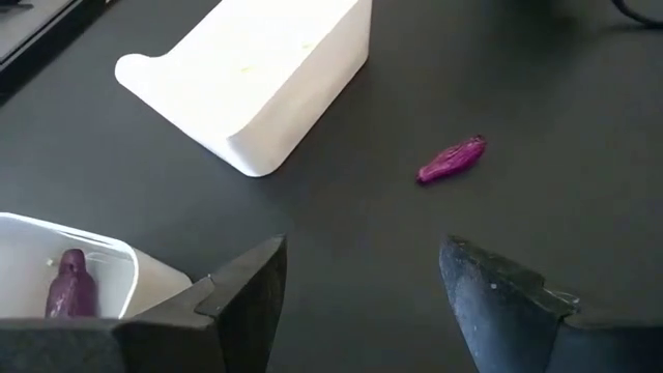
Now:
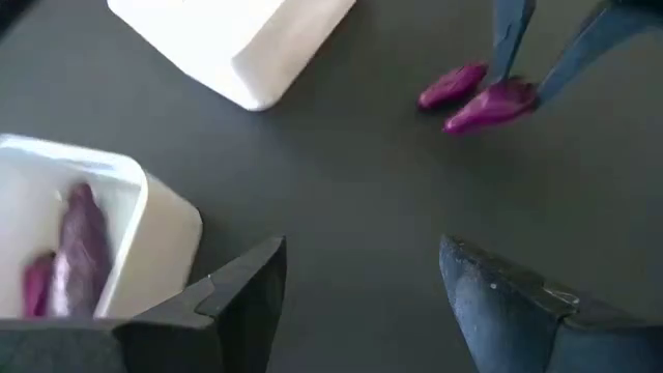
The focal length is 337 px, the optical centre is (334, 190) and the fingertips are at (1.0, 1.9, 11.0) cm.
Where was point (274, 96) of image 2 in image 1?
[273, 166]
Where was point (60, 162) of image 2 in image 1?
[55, 231]
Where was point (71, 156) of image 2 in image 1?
[65, 230]
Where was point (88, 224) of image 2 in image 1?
[78, 291]
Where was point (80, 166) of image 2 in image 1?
[74, 235]
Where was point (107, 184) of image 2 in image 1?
[99, 257]
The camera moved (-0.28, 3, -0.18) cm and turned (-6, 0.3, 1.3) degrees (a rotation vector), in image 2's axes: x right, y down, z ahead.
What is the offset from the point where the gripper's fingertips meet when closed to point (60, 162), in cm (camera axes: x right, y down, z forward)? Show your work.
Match in image 1: (55, 231)
Lens distortion: small
Corrected for the turn = (55, 231) rotated by (6, -0.3, -1.3) degrees = (55, 202)
Disparity in y = 202 - 162 = 40 px
Pixels from centre = 202 - 190 = 12 px
Depth = (focal length * move down - pixels from centre * move ahead) / disparity = (337 * 3 - 12 * (-0.18)) / 40 = (1011 - (-2.16)) / 40 = 1013.16 / 40 = 25.3 cm
Right of the camera ≈ -20.9 cm
Down from the camera ≈ -2.1 cm
Offset = (right, down, depth) - fingertips = (-20.9, -2.1, 25.3) - (1.0, 1.9, 11.0) = (-21.9, -4.0, 14.3) cm
If I closed now, would that point be between the fingertips? no
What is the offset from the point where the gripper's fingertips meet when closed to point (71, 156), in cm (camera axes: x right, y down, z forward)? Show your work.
Match in image 1: (65, 230)
Lens distortion: small
Corrected for the turn = (65, 230) rotated by (6, -0.3, -1.3) degrees = (65, 201)
Disparity in y = 201 - 156 = 45 px
Pixels from centre = 201 - 190 = 11 px
Depth = (focal length * move down - pixels from centre * move ahead) / disparity = (337 * 3 - 11 * (-0.18)) / 45 = (1011 - (-1.98)) / 45 = 1012.98 / 45 = 22.5 cm
Right of the camera ≈ -17.8 cm
Down from the camera ≈ -2.2 cm
Offset = (right, down, depth) - fingertips = (-17.8, -2.2, 22.5) - (1.0, 1.9, 11.0) = (-18.8, -4.1, 11.5) cm
If I closed now, would that point be between the fingertips? no
